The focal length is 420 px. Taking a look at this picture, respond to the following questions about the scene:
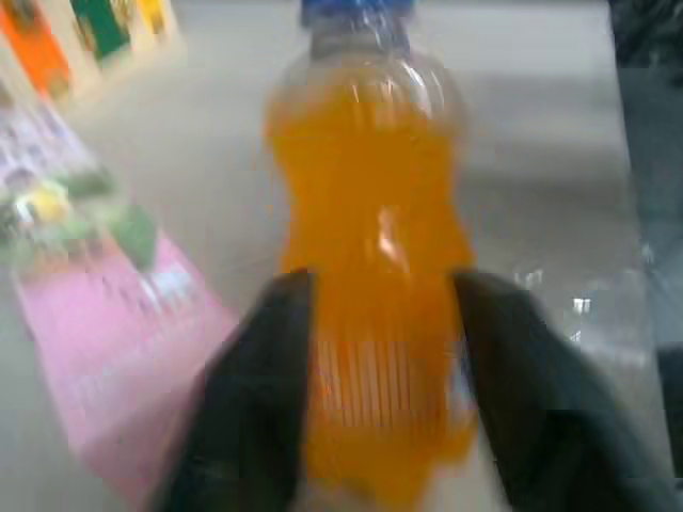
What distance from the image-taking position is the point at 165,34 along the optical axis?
0.516 metres

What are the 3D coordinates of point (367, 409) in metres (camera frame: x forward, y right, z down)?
(0.105, 0.006, 0.038)

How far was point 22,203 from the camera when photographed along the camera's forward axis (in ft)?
0.629

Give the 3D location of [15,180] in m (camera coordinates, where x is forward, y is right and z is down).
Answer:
(0.208, -0.164, -0.039)

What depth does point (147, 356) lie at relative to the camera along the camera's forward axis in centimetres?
12.6

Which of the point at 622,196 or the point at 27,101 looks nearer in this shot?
the point at 622,196

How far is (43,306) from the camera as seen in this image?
14.4 centimetres

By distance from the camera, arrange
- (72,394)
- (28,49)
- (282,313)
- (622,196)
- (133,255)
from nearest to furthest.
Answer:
1. (282,313)
2. (72,394)
3. (133,255)
4. (622,196)
5. (28,49)

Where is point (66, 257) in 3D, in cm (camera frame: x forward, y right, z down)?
(16.1, -10.6, 0.0)

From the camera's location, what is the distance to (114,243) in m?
0.163

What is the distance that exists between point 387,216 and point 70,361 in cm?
10.6

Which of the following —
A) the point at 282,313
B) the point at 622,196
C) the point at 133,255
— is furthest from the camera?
the point at 622,196

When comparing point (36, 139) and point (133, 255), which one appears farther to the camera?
point (36, 139)

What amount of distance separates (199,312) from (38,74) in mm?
355

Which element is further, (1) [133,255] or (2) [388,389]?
(1) [133,255]

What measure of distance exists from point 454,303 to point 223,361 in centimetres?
5.6

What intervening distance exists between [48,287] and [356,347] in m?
0.118

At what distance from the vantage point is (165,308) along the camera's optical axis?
13.7 centimetres

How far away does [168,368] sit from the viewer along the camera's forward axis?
0.400 ft

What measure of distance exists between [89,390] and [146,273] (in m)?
0.045

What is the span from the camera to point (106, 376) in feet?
0.404

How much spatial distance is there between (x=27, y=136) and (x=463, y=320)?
0.274 metres

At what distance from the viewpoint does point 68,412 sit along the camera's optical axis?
0.117 metres
